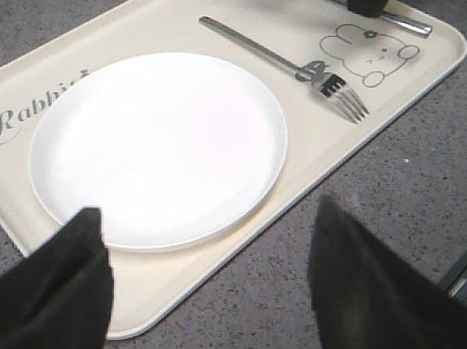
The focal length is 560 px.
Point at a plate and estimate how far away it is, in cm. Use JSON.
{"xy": [166, 141], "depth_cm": 41.9}
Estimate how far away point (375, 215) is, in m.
0.37
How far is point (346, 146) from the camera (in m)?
0.41
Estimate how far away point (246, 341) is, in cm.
31.8
